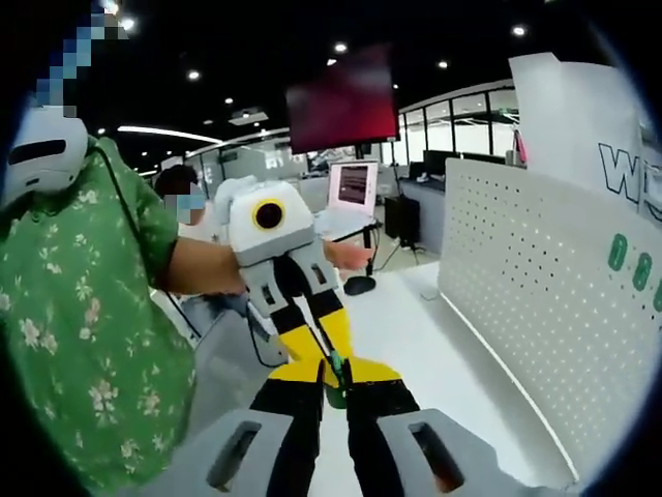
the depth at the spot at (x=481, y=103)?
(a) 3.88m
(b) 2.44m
b
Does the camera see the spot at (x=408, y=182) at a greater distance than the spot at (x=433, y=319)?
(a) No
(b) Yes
b
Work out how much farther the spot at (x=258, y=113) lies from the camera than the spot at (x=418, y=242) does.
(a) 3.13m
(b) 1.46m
b
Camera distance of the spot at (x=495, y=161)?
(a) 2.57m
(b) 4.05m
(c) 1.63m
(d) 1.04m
a
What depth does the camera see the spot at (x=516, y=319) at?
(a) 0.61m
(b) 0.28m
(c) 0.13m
b
